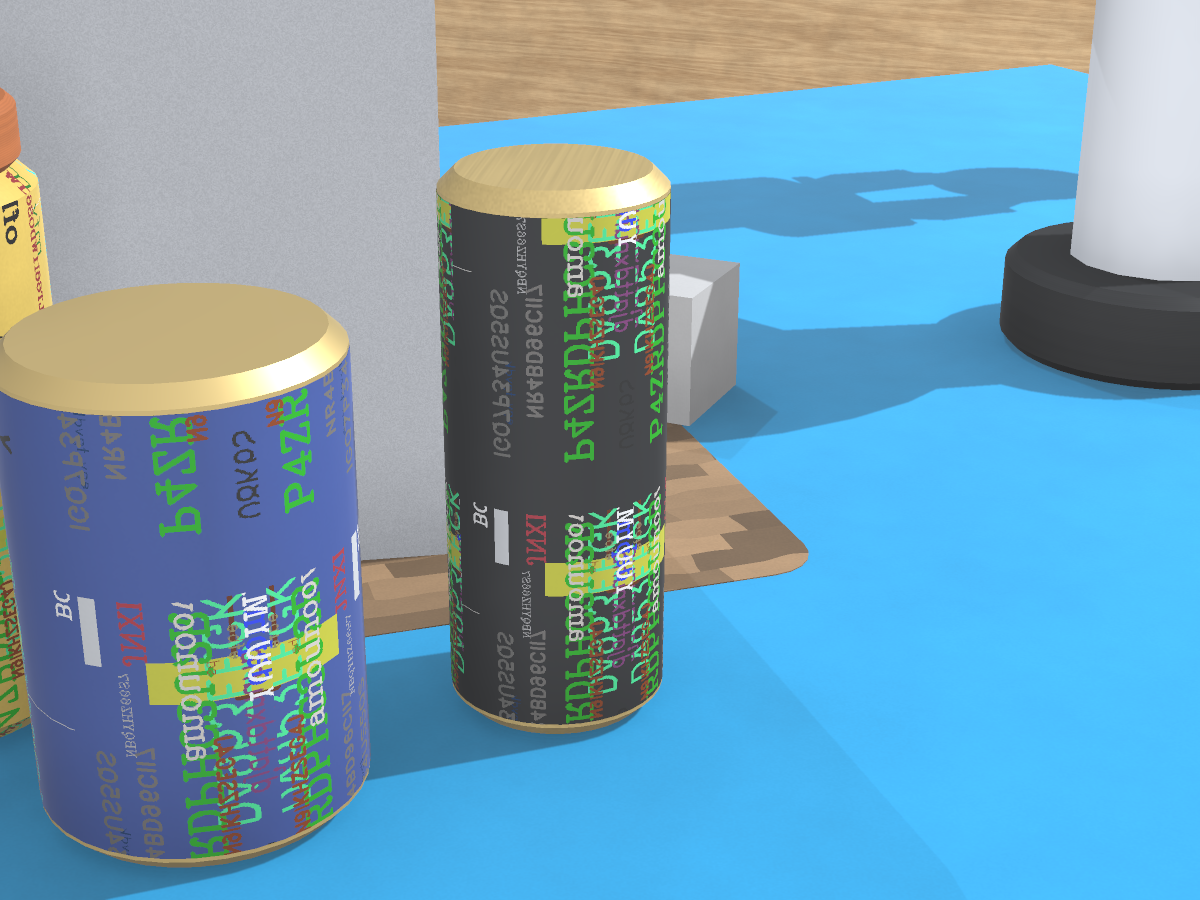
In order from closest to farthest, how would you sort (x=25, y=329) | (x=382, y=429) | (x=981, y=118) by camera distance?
(x=25, y=329), (x=382, y=429), (x=981, y=118)

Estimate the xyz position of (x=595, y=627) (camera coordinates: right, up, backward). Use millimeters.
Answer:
(-1, -42, -432)

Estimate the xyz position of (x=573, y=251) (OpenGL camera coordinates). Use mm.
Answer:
(-6, 43, -396)

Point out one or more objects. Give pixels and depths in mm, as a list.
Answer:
- can (555, 430): 412 mm

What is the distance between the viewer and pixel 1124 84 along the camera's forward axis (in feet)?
2.16

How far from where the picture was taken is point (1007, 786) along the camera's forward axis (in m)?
0.42

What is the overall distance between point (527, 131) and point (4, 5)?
2.017ft

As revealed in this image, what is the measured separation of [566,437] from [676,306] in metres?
0.21

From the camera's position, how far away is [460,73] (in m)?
3.83

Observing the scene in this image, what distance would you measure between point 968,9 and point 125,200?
119.51 inches

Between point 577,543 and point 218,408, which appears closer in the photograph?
point 218,408

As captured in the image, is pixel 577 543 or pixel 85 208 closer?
pixel 577 543

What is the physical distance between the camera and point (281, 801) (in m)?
0.39

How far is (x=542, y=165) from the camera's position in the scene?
0.42 m

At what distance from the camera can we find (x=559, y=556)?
1.389 feet

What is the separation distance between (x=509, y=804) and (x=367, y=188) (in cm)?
17.4

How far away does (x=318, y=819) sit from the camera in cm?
40.1

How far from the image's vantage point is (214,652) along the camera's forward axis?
1.222 feet
